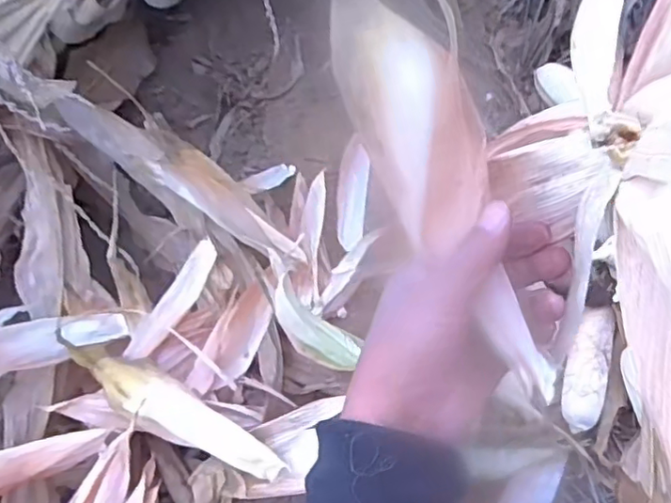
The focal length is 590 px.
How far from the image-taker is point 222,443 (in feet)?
2.104

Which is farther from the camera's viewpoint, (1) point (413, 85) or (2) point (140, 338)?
(2) point (140, 338)

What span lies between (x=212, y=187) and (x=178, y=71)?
1.683 ft

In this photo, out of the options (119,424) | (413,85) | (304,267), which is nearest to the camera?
(413,85)

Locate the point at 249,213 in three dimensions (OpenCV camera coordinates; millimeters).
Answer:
(-88, -36, 724)

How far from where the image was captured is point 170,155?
0.675 meters

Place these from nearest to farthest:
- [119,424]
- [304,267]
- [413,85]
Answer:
[413,85] → [119,424] → [304,267]

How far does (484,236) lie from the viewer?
0.282 metres

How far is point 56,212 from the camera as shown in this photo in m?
0.771

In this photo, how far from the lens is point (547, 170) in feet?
0.933

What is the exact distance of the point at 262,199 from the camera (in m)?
0.863

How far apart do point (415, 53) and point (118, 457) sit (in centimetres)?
50.7

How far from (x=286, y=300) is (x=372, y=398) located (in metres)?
0.381

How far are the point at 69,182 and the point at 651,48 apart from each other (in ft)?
2.316

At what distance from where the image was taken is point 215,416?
2.128 feet

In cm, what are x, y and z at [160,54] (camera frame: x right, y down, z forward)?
(-27.4, -31.7, 115.9)

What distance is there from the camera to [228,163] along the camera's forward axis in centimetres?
104.3

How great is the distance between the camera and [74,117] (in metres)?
0.736

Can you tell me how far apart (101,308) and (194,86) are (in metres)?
0.522

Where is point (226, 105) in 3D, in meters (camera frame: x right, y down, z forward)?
(-0.159, -0.223, 1.073)

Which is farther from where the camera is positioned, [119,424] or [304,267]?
[304,267]

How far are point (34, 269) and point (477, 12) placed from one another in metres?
0.702
